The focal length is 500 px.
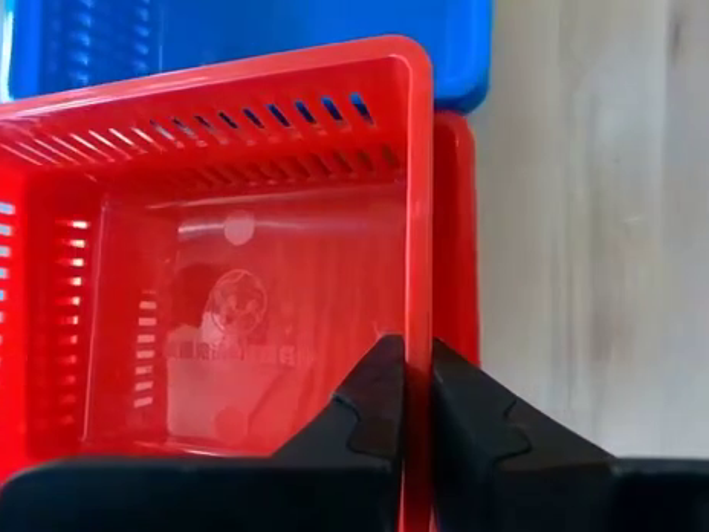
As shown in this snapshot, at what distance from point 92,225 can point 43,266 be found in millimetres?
23

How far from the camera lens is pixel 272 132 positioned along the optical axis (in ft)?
0.452

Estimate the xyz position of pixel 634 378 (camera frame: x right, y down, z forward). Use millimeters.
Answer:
(125, 50, 213)

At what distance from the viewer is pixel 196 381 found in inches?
6.57

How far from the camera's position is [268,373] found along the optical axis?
15.8 centimetres

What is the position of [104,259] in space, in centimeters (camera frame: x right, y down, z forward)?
(-9.3, -0.2, 18.8)

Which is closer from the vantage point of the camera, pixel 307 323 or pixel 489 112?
pixel 307 323

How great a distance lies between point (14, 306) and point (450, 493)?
0.161 m

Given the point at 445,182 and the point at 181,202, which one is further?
the point at 181,202

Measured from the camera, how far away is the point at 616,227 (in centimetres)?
21.7

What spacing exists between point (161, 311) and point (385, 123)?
10.5 cm

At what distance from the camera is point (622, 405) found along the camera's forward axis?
0.703 feet

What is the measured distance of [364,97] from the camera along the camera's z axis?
4.61 inches

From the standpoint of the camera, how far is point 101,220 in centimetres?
19.1

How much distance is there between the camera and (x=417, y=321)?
9.0 centimetres

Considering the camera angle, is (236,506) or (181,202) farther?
(181,202)

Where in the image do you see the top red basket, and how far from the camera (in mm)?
[187, 285], 174 mm

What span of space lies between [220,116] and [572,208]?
0.537 ft
